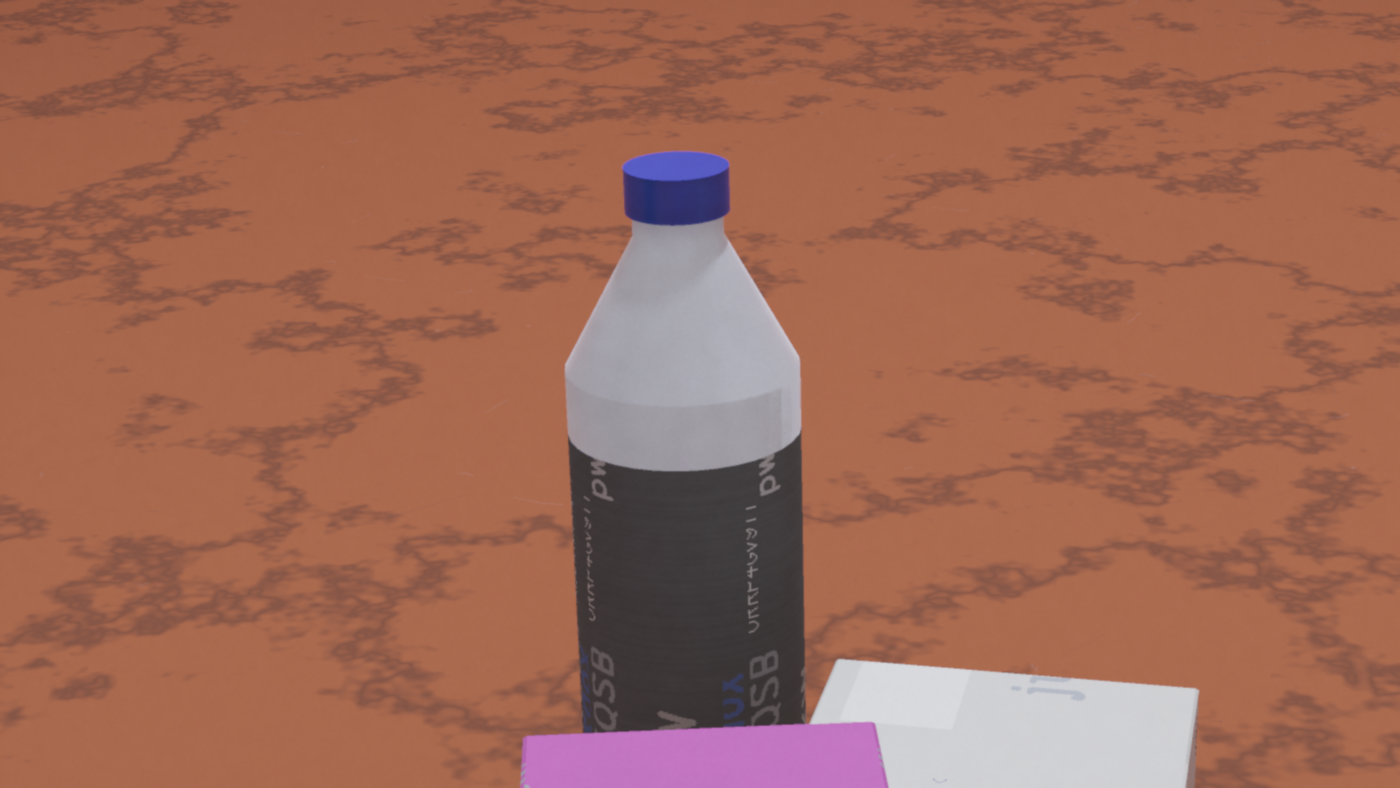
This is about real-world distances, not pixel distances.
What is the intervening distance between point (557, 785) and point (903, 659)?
417 millimetres

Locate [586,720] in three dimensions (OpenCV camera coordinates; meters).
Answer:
(-0.034, 0.098, 0.782)

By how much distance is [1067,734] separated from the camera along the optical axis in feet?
2.253

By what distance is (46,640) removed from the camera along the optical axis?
0.907 meters

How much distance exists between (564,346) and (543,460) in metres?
0.136

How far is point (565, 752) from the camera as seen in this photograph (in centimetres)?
48.0

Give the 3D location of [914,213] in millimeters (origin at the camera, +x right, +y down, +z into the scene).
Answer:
(111, -94, 1355)

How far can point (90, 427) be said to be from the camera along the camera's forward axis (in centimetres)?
109.9

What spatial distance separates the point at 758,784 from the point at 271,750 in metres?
0.392

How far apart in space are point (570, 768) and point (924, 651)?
0.418 meters

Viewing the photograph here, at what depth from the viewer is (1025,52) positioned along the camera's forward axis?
1.681 m

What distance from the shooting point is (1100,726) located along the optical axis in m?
0.690

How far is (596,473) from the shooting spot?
741 millimetres

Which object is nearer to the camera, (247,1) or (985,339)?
(985,339)

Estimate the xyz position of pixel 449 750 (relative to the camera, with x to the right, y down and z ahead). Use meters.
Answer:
(-0.079, 0.113, 0.824)

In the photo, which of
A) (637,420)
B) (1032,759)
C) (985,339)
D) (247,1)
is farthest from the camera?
(247,1)

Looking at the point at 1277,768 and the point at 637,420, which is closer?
the point at 637,420

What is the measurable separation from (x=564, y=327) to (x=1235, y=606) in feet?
1.313

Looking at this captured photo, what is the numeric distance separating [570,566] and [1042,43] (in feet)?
2.788

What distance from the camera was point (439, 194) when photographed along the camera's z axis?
1413mm

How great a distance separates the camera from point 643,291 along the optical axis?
72.9 cm

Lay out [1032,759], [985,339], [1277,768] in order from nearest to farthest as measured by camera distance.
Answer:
[1032,759] < [1277,768] < [985,339]

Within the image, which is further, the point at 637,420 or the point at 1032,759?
the point at 637,420
